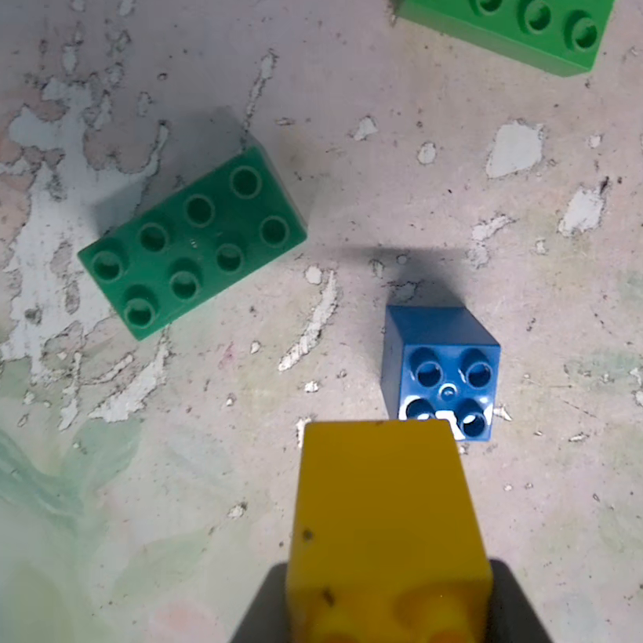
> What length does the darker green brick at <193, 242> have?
6.2 cm
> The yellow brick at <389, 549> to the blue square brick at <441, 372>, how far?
8.1 cm
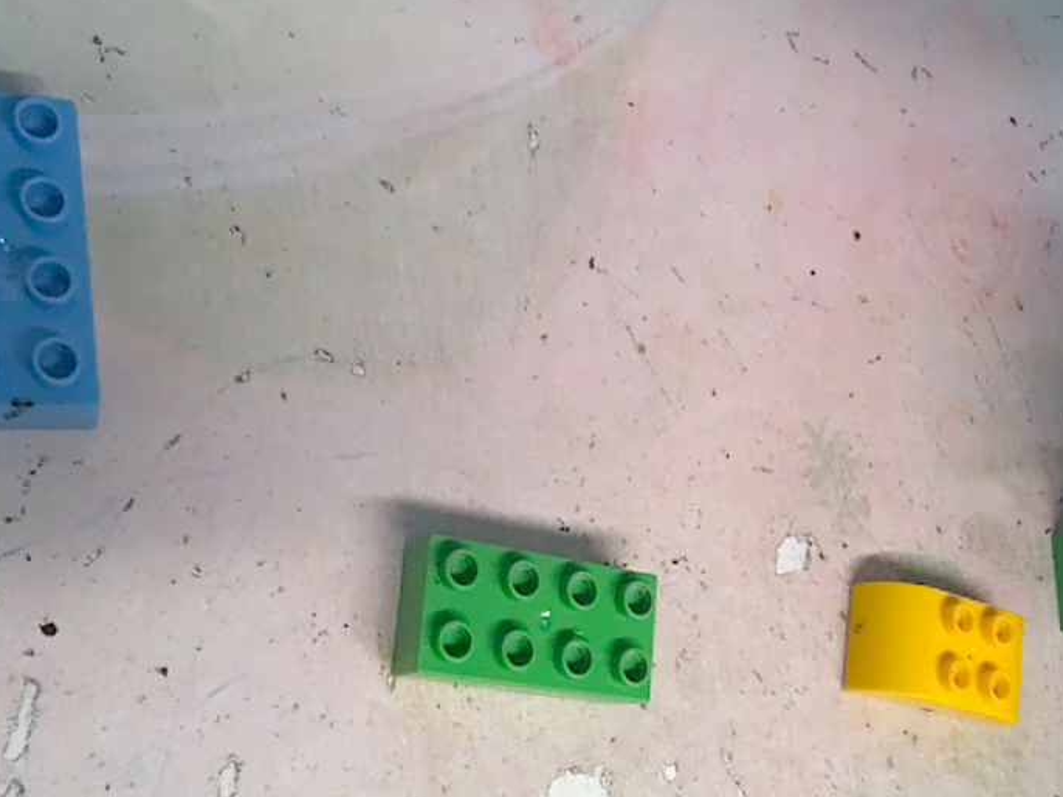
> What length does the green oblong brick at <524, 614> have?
6.5 cm
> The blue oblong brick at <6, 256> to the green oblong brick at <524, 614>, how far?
13.4 cm
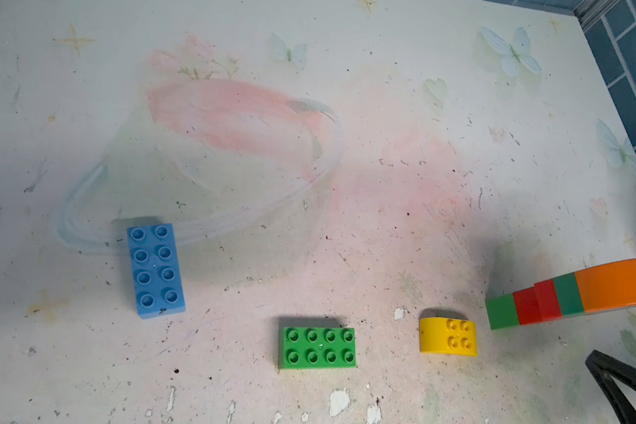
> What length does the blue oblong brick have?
6.4 cm
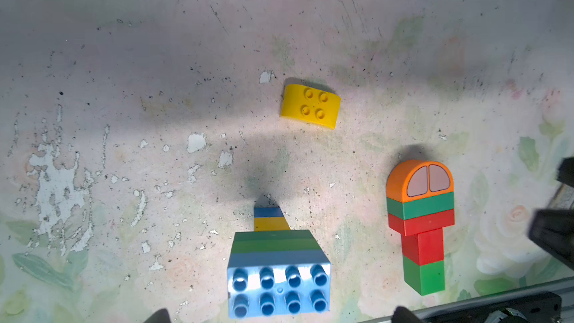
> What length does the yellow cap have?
6.0 cm
